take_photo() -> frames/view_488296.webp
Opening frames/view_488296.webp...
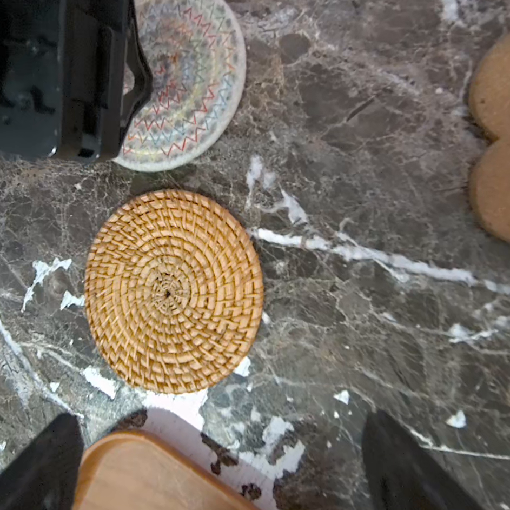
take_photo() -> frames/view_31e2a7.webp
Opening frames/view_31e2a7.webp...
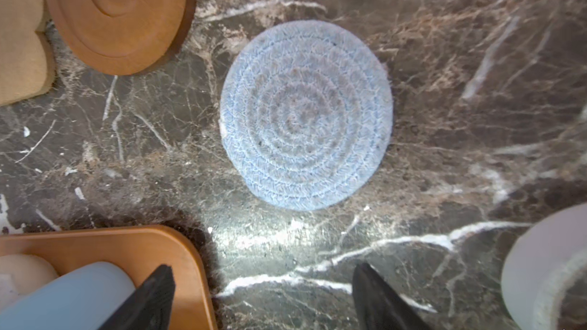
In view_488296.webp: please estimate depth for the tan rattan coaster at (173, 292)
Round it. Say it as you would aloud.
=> Twenty centimetres.
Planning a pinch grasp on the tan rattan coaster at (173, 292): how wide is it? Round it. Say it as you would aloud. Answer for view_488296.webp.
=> Eleven centimetres.
